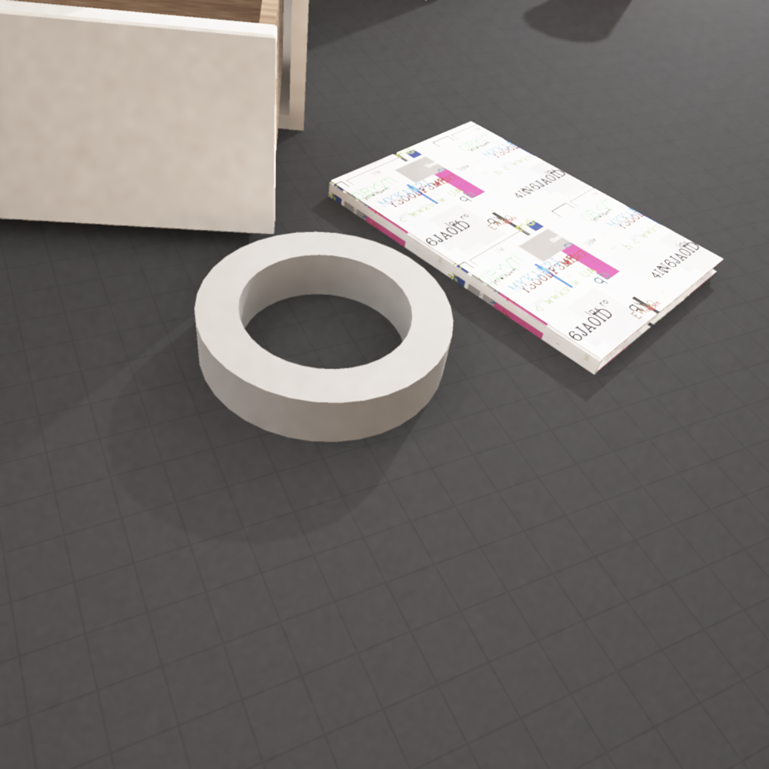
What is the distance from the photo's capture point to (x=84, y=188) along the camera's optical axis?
0.36m

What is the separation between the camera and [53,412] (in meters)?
0.30

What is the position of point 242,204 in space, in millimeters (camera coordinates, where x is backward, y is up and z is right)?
(-369, 89, -70)

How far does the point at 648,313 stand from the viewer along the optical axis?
37.5 centimetres

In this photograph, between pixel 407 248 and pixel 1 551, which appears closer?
pixel 1 551

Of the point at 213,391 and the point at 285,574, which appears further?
the point at 213,391

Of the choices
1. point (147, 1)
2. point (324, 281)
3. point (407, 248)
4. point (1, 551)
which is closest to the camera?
point (1, 551)

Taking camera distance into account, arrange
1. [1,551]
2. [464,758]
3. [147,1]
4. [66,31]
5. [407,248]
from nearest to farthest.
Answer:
[464,758]
[1,551]
[66,31]
[407,248]
[147,1]

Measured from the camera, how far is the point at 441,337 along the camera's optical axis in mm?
324

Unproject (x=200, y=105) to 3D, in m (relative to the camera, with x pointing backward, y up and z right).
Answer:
(-0.332, 0.123, -0.081)

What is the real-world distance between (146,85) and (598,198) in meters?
0.26

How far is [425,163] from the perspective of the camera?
45.2 centimetres

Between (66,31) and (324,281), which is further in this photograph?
(324,281)

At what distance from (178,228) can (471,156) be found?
190 millimetres

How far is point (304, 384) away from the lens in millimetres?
296

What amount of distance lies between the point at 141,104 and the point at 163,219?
6.0cm

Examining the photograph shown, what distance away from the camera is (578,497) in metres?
0.30

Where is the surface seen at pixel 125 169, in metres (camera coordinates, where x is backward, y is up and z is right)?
(-0.352, 0.101, -0.121)

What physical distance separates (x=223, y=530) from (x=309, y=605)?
4.3 centimetres

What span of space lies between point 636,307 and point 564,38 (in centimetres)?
37.1

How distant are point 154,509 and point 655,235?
0.31 meters

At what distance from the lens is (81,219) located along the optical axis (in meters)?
0.37

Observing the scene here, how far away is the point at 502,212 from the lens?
0.42m
